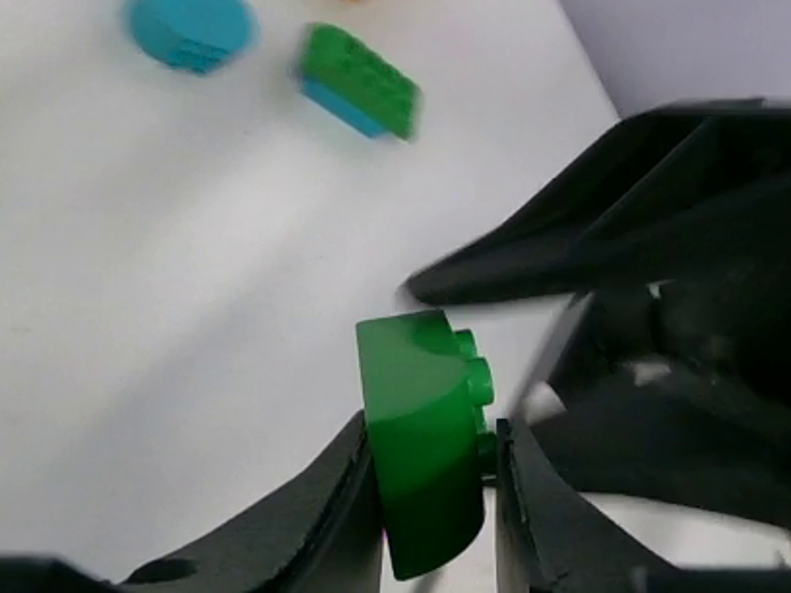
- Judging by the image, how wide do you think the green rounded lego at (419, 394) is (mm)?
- Around 21 millimetres, I'd say.
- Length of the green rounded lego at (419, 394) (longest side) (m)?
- That's around 0.049 metres.
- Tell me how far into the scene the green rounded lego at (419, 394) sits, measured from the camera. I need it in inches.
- 4.9 inches.
